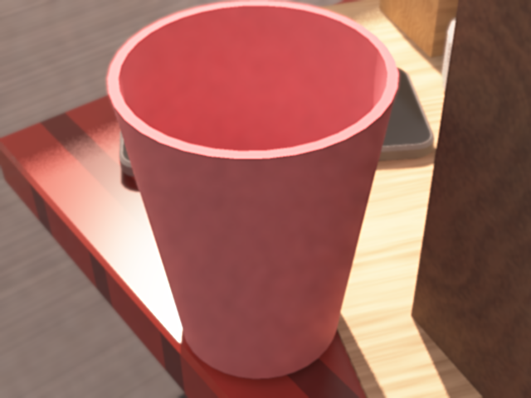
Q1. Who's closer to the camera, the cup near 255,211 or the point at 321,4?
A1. The cup near 255,211.

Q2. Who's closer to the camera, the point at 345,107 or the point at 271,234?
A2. The point at 271,234.

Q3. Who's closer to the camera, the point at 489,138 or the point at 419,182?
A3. The point at 489,138.

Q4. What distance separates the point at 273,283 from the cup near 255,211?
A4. Approximately 3.4 cm.

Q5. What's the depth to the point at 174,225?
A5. Approximately 24.1 cm.

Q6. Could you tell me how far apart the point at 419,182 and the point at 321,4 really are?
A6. Approximately 51.2 cm.

